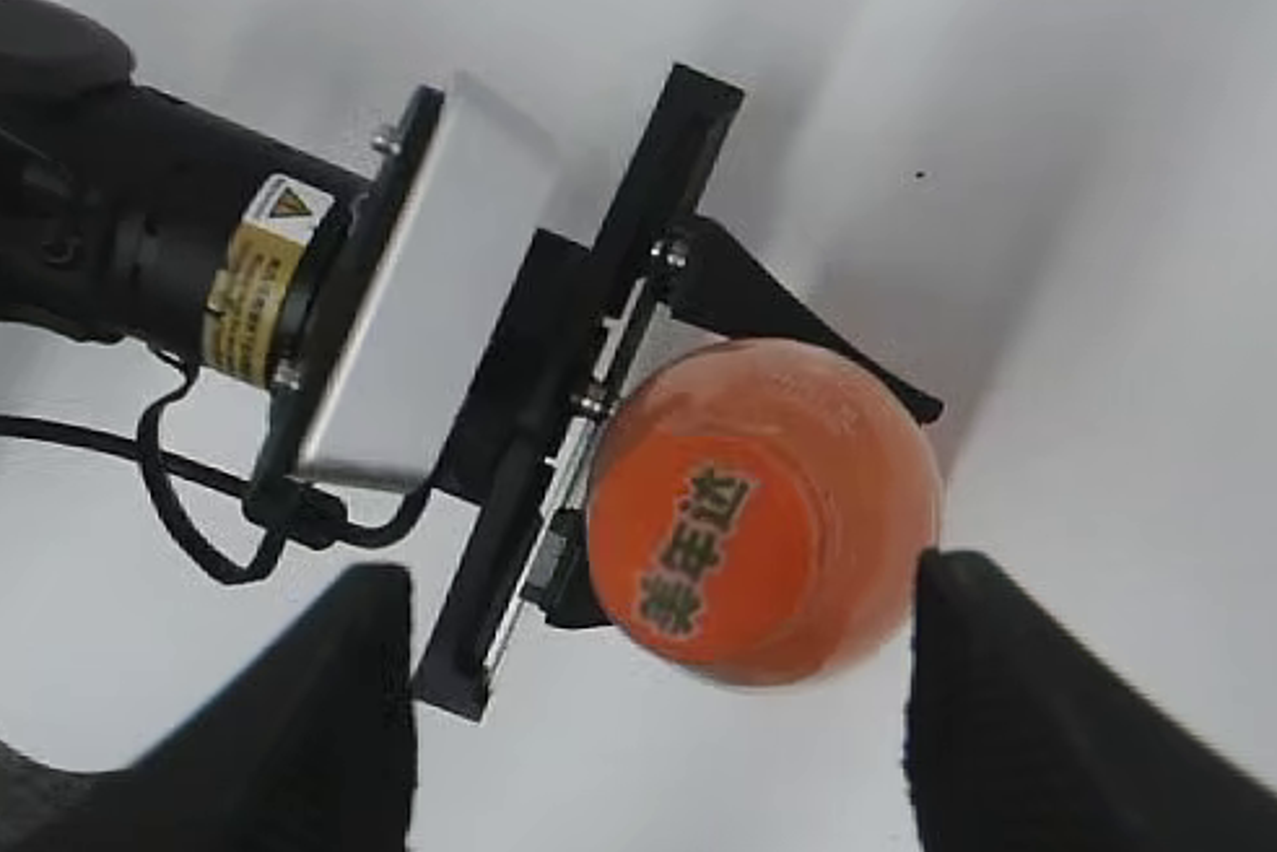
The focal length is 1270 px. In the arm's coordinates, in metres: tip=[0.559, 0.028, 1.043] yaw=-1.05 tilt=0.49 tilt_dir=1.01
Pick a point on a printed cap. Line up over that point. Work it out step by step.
Printed cap: at (699, 523)
Where the gripper would land: (734, 595)
Error right in the image ≈ -0.005 m
Error up in the image ≈ 0.009 m
Image right, in the arm's axes = (cos(yaw), sin(yaw)) = (cos(-1.05), sin(-1.05)) = (0.498, -0.867)
Image up, in the arm's axes = (-sin(yaw), cos(yaw)) = (0.867, 0.498)
Move = error right × image right + error up × image up = -0.005 × (0.498, -0.867) + 0.009 × (0.867, 0.498) = (0.005, 0.009) m
Target = tip + move = (0.559, 0.028) + (0.005, 0.009) = (0.564, 0.037) m
Distance to move = √(0.005² + 0.009²) = 0.010 m
Lined up before moving (within 0.02 m)? 0.010 < 0.02, so yes
